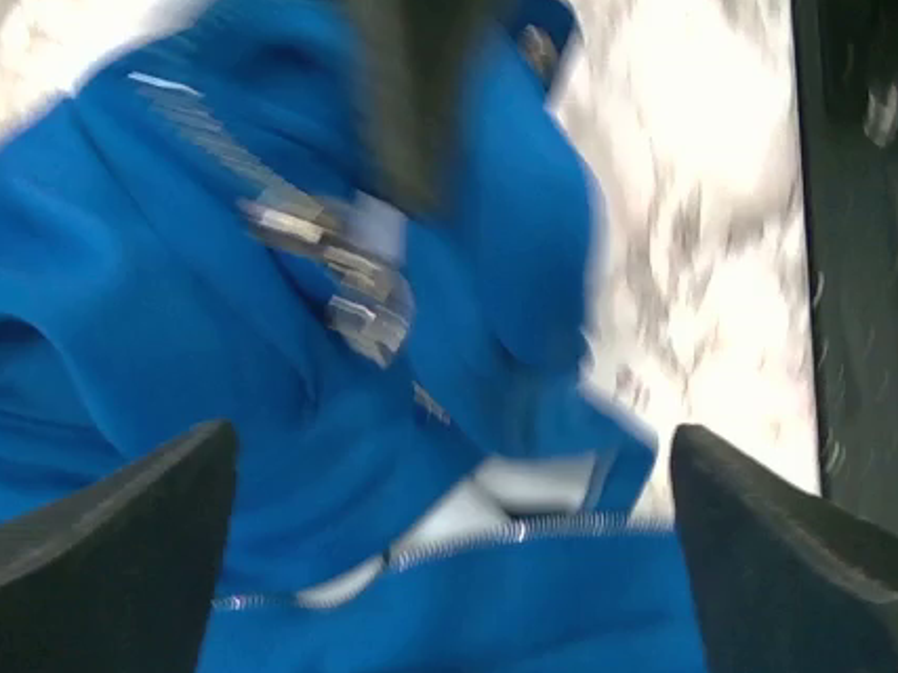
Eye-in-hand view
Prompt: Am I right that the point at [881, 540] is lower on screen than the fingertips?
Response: Yes.

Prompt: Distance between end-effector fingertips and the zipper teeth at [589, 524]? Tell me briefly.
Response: Something like 0.222 m.

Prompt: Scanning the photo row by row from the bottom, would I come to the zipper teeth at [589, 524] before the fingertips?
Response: Yes.

